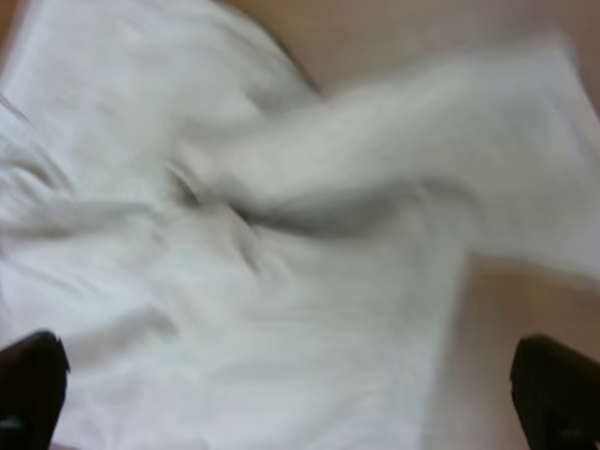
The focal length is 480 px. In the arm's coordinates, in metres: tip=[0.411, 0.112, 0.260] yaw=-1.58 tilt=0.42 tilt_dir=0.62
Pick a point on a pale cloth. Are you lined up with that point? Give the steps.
Pale cloth: at (150, 162)
Where the gripper would land: (383, 199)
Error right in the image ~ -0.195 m
Error up in the image ~ 0.024 m
Image right, in the arm's axes = (cos(yaw), sin(yaw)) = (cos(-1.58), sin(-1.58)) = (-0.009, -1.000)
Image up, in the arm's axes = (-sin(yaw), cos(yaw)) = (1.000, -0.009)
Move = error right * image right + error up * image up = -0.195 * (-0.009, -1.000) + 0.024 * (1.000, -0.009) = (0.026, 0.195) m
New position = tip + move = (0.411, 0.112) + (0.026, 0.195) = (0.437, 0.307) m
Distance to move = sqrt(0.026**2 + 0.195**2) = 0.197 m
Lined up (within 0.02 m)? 0.197 >= 0.02, so no
